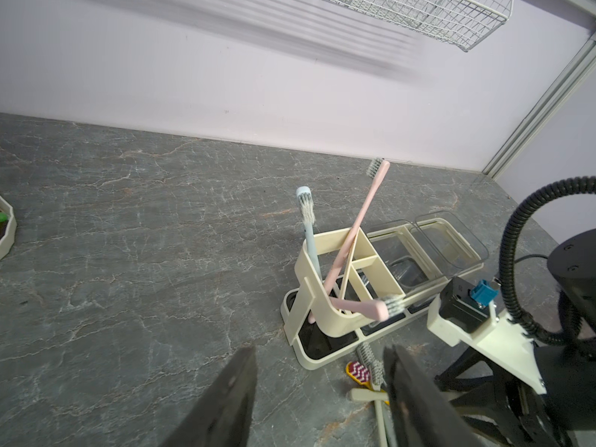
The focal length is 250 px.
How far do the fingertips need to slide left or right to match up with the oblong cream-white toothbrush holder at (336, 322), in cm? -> right 1.6
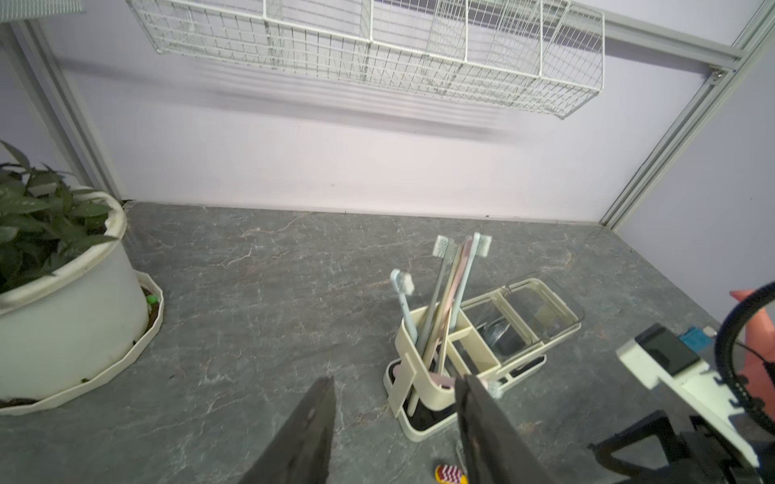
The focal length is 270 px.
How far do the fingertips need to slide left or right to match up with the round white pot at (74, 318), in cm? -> left 27.6
